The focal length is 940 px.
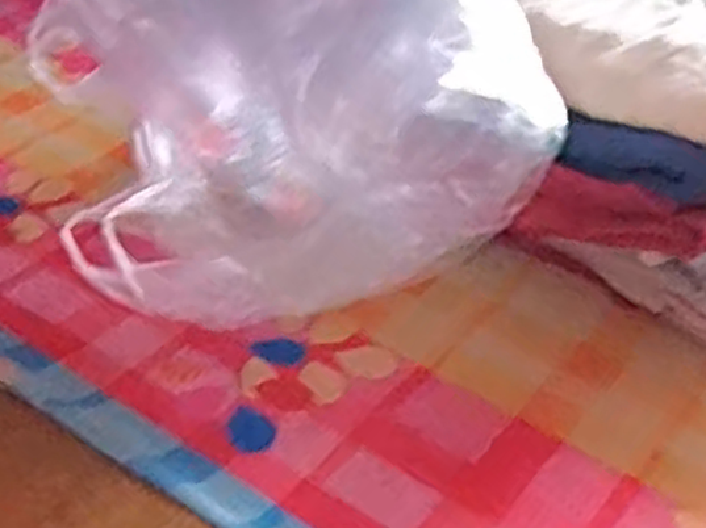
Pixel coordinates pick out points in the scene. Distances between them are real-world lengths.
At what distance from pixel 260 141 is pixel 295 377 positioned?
218 mm

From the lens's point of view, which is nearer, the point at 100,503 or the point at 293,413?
the point at 100,503

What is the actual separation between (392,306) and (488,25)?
8.69 inches

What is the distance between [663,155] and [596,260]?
0.091 m

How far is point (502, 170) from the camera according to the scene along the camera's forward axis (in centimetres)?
67.4

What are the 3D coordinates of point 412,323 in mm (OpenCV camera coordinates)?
(45, 46, 712)

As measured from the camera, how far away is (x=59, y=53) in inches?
34.33

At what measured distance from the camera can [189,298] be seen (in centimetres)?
70.8

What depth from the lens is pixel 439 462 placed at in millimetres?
606

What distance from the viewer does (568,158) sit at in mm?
672

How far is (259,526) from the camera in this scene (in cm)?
56.6

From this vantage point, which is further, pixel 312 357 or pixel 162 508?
pixel 312 357

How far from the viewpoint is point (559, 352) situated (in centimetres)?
68.1

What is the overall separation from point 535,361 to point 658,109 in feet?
0.647

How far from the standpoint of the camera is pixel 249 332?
0.712 metres

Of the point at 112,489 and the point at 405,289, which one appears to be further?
the point at 405,289

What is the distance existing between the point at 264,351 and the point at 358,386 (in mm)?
81

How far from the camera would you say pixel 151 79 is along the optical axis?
0.800m

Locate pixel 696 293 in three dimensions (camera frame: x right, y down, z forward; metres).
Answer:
(0.248, 0.021, 0.666)

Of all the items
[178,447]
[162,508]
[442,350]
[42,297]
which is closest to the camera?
[162,508]

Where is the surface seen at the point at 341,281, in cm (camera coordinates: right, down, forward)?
(-0.9, 1.5, 74.5)

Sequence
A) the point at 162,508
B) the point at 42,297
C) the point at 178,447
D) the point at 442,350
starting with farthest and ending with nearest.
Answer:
the point at 42,297, the point at 442,350, the point at 178,447, the point at 162,508

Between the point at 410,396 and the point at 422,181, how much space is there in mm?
156
